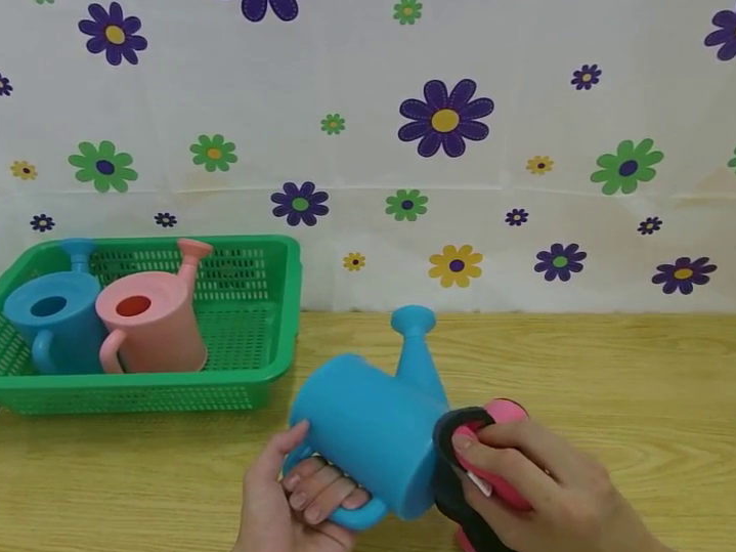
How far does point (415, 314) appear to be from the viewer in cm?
49.0

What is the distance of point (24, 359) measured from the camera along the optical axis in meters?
0.573

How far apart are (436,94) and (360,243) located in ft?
0.729

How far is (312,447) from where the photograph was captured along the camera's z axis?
41.4 cm

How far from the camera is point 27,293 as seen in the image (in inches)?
21.35

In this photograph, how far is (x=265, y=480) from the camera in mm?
359

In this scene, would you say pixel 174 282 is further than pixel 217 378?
Yes

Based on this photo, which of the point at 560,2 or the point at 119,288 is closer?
the point at 560,2

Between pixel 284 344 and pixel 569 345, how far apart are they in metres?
0.362

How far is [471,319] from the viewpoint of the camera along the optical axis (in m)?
0.705

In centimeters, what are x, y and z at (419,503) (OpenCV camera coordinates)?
(3.6, 17.7, 36.3)

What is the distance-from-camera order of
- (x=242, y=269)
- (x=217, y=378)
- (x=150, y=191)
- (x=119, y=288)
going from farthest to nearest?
(x=242, y=269) → (x=150, y=191) → (x=119, y=288) → (x=217, y=378)

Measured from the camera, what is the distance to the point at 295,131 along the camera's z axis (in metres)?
0.579

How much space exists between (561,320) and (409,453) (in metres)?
0.398

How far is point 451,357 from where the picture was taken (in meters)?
0.654

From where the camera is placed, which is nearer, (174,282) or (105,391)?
(105,391)

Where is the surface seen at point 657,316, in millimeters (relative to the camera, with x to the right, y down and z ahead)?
(380, 60, 709)

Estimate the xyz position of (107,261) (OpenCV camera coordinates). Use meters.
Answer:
(-0.340, -0.021, 0.666)

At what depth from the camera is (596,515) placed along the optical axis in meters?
0.297

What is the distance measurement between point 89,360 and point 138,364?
5.5cm

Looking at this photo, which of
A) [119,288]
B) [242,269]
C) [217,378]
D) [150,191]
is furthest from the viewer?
[242,269]

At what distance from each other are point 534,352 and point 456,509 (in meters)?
0.333

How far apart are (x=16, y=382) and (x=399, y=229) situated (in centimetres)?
46.1
